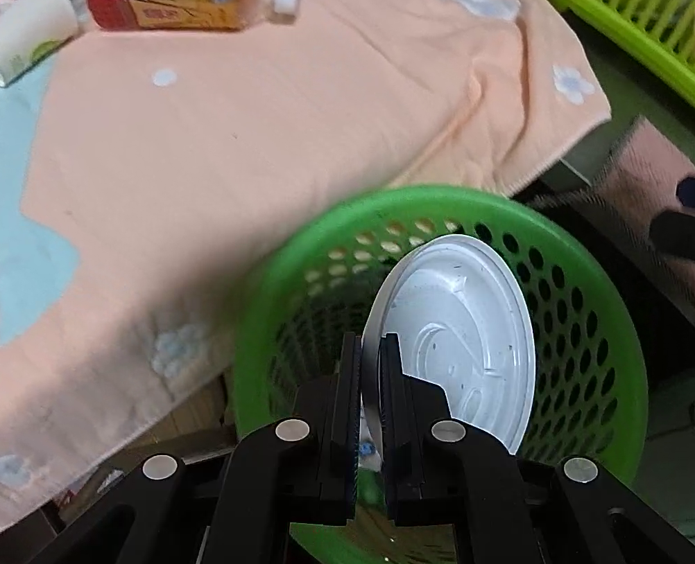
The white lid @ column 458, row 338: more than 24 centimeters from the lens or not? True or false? false
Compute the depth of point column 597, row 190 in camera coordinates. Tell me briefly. Estimated at 27.3 centimeters.
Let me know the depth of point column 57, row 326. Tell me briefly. Approximately 18.1 centimeters.
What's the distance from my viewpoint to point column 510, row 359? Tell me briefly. Around 14.3 centimeters.
